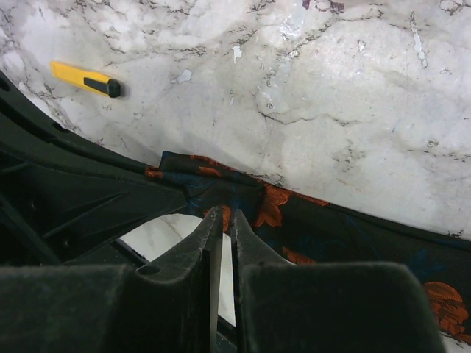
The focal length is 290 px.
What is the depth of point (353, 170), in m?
0.145
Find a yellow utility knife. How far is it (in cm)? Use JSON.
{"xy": [97, 82], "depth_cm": 21.8}
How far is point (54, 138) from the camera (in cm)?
15.3
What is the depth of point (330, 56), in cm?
14.1
